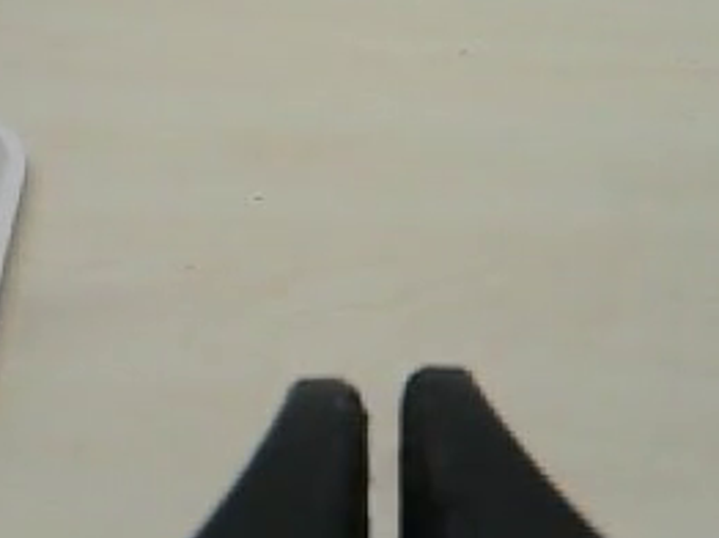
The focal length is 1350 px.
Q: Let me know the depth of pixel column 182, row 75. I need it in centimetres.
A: Looks like 52.3 cm.
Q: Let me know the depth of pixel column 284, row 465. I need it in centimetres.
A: Looks like 9.9 cm.
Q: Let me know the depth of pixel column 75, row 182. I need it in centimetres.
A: Looks like 46.3 cm.
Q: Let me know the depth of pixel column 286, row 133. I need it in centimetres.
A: Looks like 49.7 cm.
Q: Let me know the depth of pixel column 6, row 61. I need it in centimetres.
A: Looks like 52.1 cm.
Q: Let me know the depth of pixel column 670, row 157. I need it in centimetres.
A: Looks like 50.2 cm.
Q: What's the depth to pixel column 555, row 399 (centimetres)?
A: Maybe 39.6 cm.
